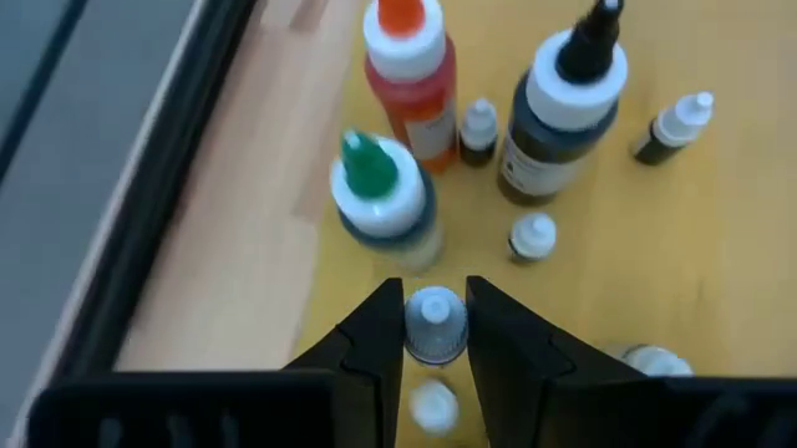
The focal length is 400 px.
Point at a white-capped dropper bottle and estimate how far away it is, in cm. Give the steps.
Position in the image: (435, 325)
Endpoints: (436, 286), (436, 365)
Span in pixels = 365 - 286 = 79 px
Actual span ≈ 1.8 cm
Distance = focal length · actual span / span in pixels = 400 · 1.8 / 79 = 9.1 cm
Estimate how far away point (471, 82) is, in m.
0.227
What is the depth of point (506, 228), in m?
0.205
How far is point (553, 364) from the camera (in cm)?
6.2
